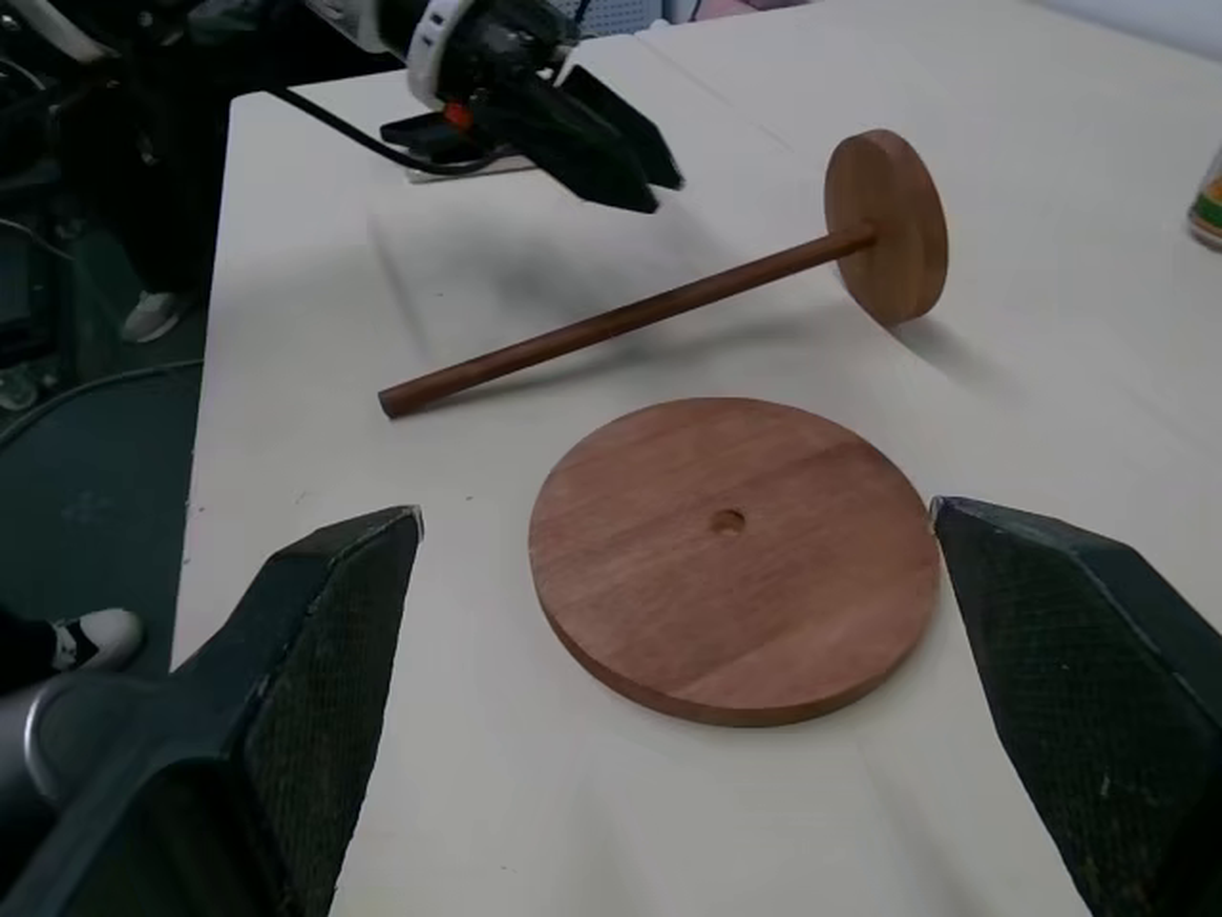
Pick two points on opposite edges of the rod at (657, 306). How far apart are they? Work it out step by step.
Actual size ≈ 23.4 cm
Edge pixels: (381, 406), (874, 229)
Size in the image = √((874 - 381)² + (406 - 229)²) = 524 px
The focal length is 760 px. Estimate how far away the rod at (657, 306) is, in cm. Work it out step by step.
Distance = focal length · actual size / size in the image = 760 · 23.4 / 524 = 33.9 cm
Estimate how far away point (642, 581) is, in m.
0.247
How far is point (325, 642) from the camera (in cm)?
7.0
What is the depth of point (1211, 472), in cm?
29.8
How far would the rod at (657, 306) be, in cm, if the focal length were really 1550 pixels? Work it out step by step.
Distance = focal length · actual size / size in the image = 1550 · 23.4 / 524 = 69.2 cm
